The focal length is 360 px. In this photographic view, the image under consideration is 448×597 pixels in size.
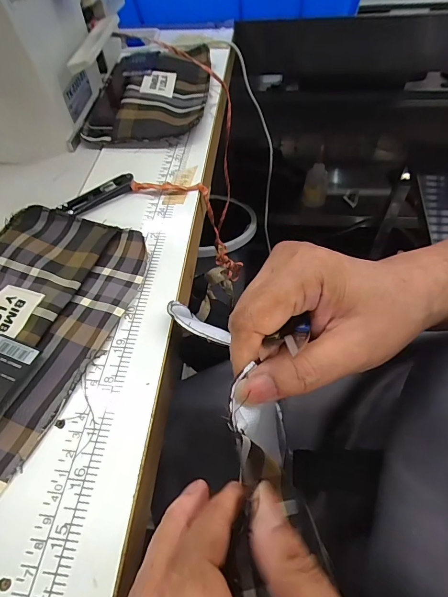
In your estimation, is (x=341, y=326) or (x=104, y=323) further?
(x=104, y=323)

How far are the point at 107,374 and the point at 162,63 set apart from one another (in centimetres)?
36.6

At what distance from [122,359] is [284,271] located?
0.116m

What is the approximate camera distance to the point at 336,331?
0.565 ft

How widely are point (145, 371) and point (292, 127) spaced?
1156 millimetres

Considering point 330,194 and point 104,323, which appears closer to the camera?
point 104,323

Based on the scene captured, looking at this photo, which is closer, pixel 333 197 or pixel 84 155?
pixel 84 155

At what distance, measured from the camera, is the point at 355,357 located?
169mm

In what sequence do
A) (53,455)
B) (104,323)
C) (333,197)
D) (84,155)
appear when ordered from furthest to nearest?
(333,197) → (84,155) → (104,323) → (53,455)

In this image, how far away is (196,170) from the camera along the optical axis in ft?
1.073

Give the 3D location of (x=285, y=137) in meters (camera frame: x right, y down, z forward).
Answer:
(0.203, -0.535, 1.185)

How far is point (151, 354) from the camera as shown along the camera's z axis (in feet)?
0.724

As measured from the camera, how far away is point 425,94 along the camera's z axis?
1499mm

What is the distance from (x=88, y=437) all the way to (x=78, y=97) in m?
0.333

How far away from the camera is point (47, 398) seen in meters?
0.206

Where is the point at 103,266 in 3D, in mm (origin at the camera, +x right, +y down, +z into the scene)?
(-89, -24, 264)

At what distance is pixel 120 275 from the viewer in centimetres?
25.5

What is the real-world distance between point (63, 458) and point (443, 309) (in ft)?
0.725

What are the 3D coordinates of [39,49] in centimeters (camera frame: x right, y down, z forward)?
(-15.1, -20.3, 29.1)

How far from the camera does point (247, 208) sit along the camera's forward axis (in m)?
0.941

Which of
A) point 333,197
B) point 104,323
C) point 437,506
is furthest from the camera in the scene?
point 333,197

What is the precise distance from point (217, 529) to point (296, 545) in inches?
1.24

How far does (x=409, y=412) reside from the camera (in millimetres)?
207
